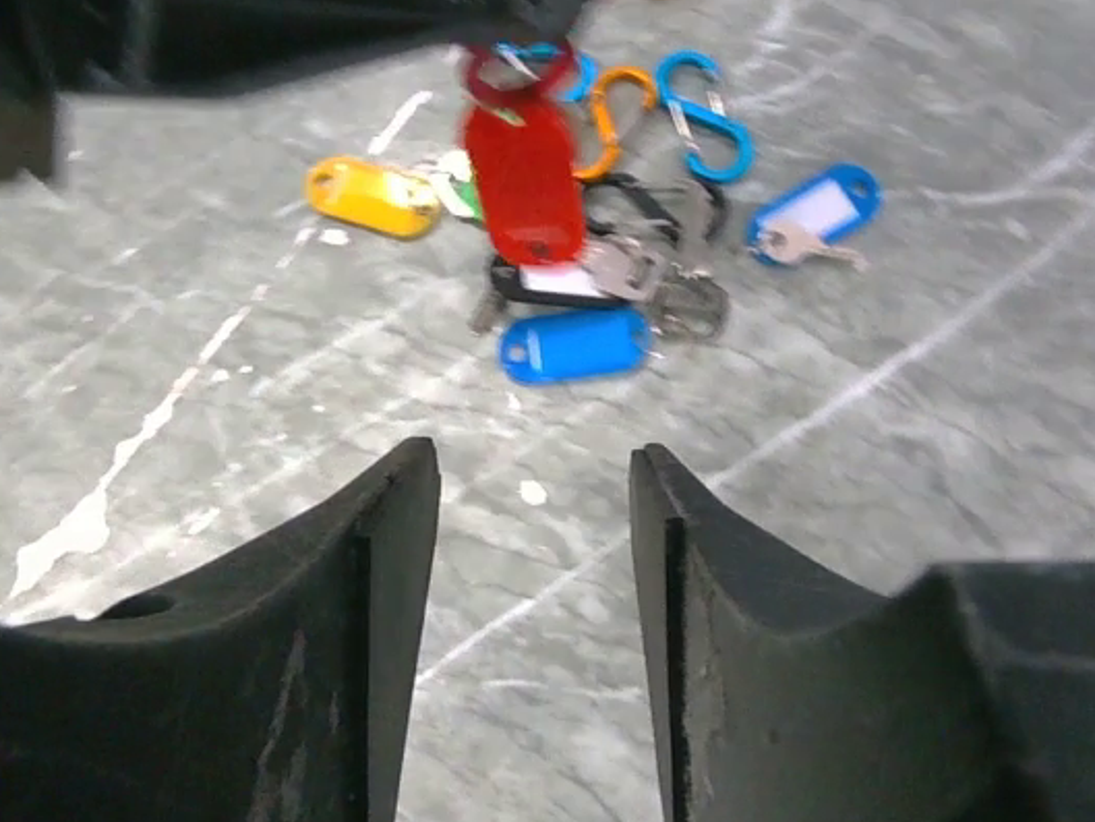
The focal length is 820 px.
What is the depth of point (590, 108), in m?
0.285
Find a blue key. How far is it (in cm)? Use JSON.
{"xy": [578, 344], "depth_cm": 26.0}
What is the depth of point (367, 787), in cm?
9.2
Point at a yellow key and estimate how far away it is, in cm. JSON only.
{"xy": [386, 199], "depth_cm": 28.1}
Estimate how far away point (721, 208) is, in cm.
27.2
